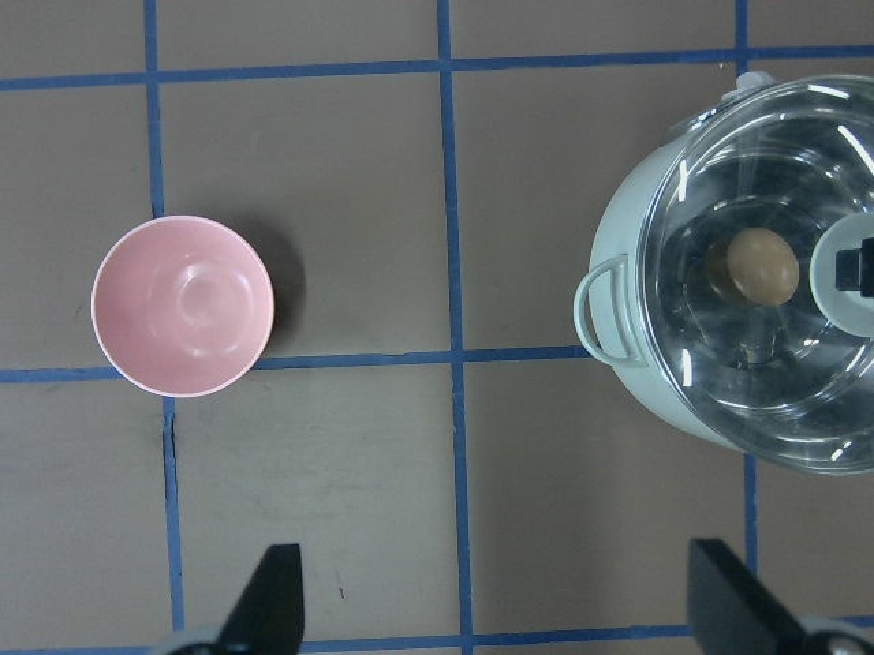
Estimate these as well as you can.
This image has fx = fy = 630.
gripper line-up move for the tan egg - right 8.3 in / up 3.0 in
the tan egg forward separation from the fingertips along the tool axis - 11.4 in
